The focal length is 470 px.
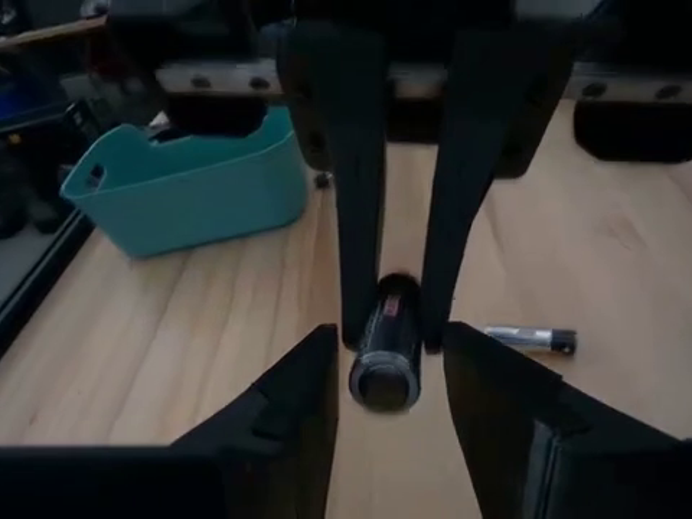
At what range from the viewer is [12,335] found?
371 millimetres

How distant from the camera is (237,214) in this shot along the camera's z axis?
14.84 inches

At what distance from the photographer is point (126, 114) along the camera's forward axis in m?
3.06

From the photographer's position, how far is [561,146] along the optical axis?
41.4 centimetres

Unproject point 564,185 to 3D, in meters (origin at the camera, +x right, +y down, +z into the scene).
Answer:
(0.175, -0.059, 0.373)

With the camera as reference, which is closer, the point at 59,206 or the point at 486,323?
the point at 486,323

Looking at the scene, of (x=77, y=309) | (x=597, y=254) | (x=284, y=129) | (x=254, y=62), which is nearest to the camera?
(x=254, y=62)

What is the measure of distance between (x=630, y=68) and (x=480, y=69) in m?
0.05

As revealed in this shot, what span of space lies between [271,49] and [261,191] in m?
0.22

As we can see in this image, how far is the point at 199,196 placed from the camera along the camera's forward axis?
362 mm

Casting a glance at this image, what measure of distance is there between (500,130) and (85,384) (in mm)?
320

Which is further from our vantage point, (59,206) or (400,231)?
(59,206)

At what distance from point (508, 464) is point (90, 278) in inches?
16.81

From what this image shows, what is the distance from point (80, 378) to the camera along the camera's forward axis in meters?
0.32

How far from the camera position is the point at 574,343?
25.3 cm

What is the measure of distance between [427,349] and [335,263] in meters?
0.25

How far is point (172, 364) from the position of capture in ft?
1.03

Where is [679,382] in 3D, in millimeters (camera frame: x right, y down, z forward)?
(167, 62, 232)

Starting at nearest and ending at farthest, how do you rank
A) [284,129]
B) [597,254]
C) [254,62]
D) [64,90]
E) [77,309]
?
[254,62] < [597,254] < [77,309] < [284,129] < [64,90]

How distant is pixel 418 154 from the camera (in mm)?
454

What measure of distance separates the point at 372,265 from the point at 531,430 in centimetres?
5.6

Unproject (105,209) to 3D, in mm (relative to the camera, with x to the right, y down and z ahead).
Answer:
(-191, -40, 369)

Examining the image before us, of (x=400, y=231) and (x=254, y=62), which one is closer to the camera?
(x=254, y=62)
